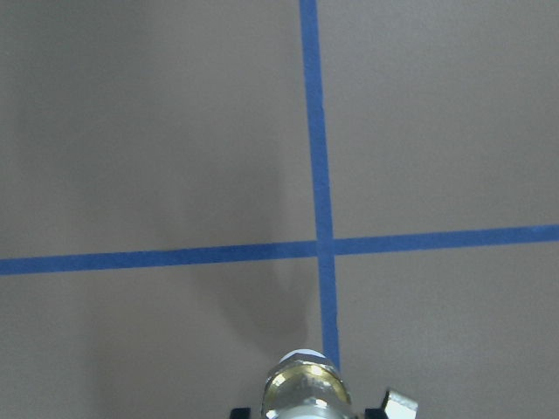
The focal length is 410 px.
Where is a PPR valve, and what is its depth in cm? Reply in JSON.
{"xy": [307, 393], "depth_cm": 17.7}
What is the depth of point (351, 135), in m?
0.24
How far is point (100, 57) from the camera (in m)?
0.24
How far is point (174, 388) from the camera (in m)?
0.25
